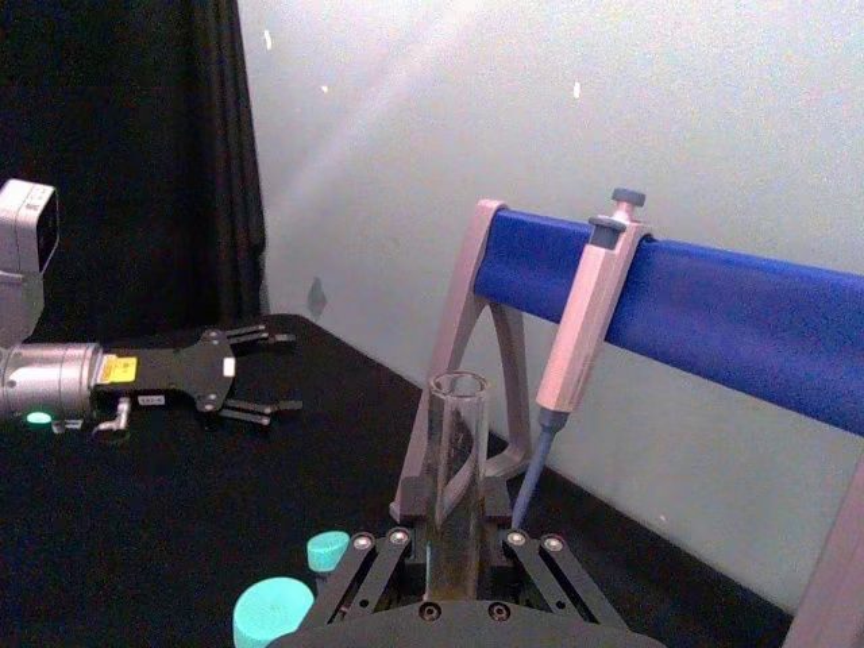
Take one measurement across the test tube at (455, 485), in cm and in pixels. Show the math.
Actual span ≈ 1.3 cm
Endpoints: (432, 484), (480, 487)
Apparent span = √((480 − 432)² + (487 − 484)²) = 48 px
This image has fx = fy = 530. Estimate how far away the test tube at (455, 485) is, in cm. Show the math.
Distance from the camera = focal length × actual span ÷ apparent span = 530 × 1.3 ÷ 48 = 14.4 cm
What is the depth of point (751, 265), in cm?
27.2
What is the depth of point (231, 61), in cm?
90.9
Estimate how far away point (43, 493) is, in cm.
47.4
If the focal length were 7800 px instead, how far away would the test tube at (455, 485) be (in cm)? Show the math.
Distance from the camera = focal length × actual span ÷ apparent span = 7800 × 1.3 ÷ 48 = 211.2 cm
